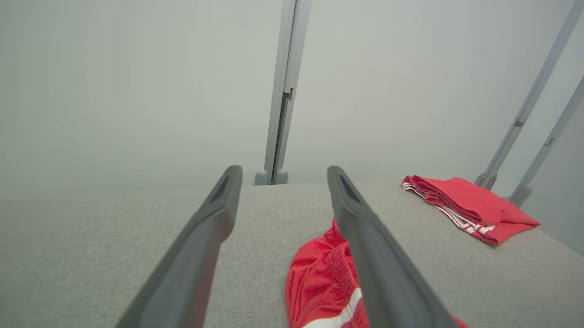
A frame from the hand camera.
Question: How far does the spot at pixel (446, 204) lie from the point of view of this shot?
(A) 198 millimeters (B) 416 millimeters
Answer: B

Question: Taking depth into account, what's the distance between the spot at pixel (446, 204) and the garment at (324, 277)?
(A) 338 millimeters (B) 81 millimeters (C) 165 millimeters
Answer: A

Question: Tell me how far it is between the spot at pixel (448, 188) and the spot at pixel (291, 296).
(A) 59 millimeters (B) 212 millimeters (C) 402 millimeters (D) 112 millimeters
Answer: C

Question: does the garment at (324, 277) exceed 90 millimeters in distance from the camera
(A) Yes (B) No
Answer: A

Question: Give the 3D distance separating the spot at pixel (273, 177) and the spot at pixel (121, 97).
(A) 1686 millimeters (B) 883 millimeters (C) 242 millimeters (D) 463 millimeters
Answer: D

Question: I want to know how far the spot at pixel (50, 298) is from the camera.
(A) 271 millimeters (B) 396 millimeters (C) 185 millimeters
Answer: C

